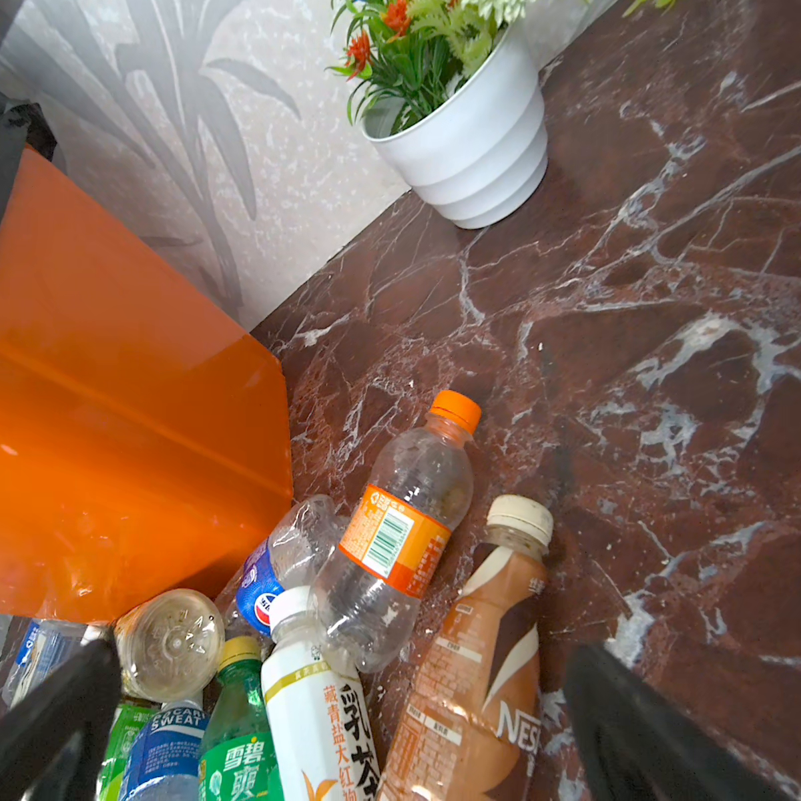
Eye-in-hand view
Query: If you stuck a marker halfway between the green Sprite bottle at (x=239, y=757) and the brown bottle at (x=466, y=743), which side of the marker would the brown bottle at (x=466, y=743) be on, left or right?
Result: right
Query: Would 'it's to the left of the brown bottle at (x=466, y=743)' be a correct hint for locating the green Sprite bottle at (x=239, y=757) in this photo?
Result: yes
